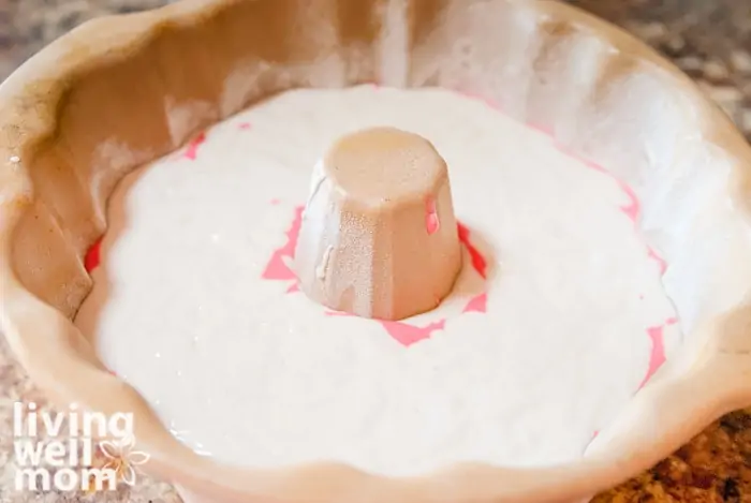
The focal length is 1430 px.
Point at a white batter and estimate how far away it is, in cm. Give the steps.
Pixel: (351, 365)
Opposite edges: (98, 283), (673, 313)
Size in pixels = √((673 - 98)² + (313 - 283)²) = 576 px
True size ≈ 19.0 cm
Depth = focal length × true size / size in pixels = 1430 × 19.0 / 576 = 47.2 cm
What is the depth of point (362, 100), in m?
0.562
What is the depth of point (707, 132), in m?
0.485
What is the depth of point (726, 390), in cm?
39.8
